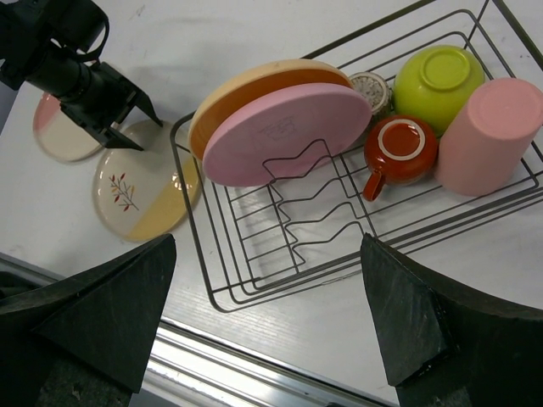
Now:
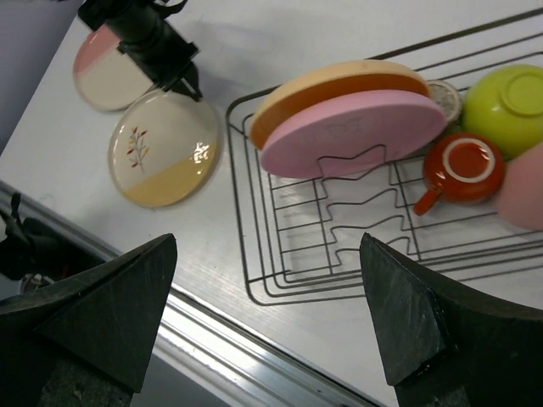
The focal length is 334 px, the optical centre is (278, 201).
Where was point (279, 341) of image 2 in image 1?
[259, 349]
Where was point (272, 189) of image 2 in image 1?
[231, 201]
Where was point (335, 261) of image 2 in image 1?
[299, 260]
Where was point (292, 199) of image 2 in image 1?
[252, 208]
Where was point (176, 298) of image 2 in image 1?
hidden
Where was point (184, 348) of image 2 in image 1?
[168, 375]
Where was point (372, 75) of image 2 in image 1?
[286, 73]
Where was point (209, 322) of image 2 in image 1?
[188, 344]
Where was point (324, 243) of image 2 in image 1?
[286, 244]
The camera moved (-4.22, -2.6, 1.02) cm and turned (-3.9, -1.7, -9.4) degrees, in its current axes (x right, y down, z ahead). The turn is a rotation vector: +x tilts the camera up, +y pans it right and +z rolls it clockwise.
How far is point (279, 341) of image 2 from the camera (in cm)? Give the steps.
Match in image 1: (259, 349)
Lens distortion: small
Corrected for the turn = (259, 349) rotated by (3.9, 1.7, 9.4) degrees = (248, 318)
Shift in x = 248 − 279 = -31 px
Pixels from centre = 248 − 278 = -30 px
Depth = (focal length × move right − pixels from centre × move ahead) ÷ shift = (334 × (-4.22) − (-30) × 1.02) ÷ (-31) = (-1409.48 − (-30.6)) ÷ (-31) = -1378.88 ÷ (-31) = 44.5 cm
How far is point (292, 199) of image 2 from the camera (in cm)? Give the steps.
Match in image 1: (252, 208)
Lens distortion: small
Corrected for the turn = (252, 208) rotated by (3.9, 1.7, 9.4) degrees = (263, 182)
Shift in x = 263 − 292 = -29 px
Pixels from centre = 263 − 278 = -15 px
Depth = (focal length × move right − pixels from centre × move ahead) ÷ shift = (334 × (-4.22) − (-15) × 1.02) ÷ (-29) = (-1409.48 − (-15.3)) ÷ (-29) = -1394.18 ÷ (-29) = 48.1 cm
